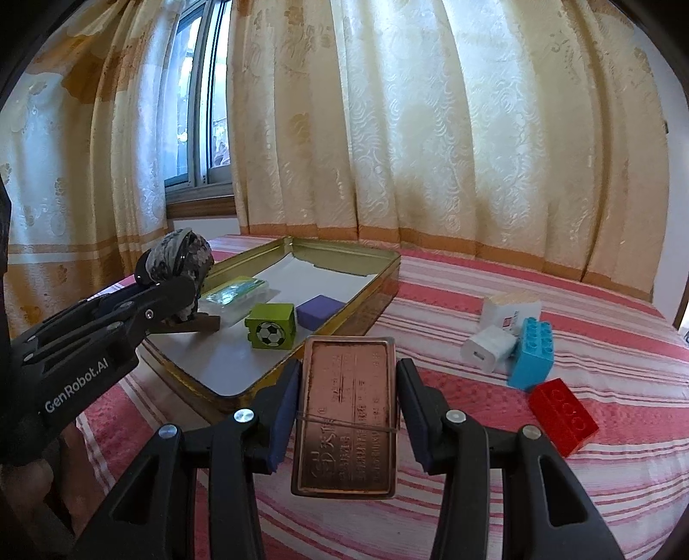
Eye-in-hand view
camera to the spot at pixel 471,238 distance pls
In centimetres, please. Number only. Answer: 46.8
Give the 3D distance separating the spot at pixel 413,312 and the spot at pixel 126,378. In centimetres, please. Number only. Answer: 32.1
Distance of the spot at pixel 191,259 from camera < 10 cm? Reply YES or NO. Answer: NO
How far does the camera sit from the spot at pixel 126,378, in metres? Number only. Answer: 0.180
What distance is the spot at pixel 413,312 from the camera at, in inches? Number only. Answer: 11.9
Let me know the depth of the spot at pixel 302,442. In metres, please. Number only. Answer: 0.091
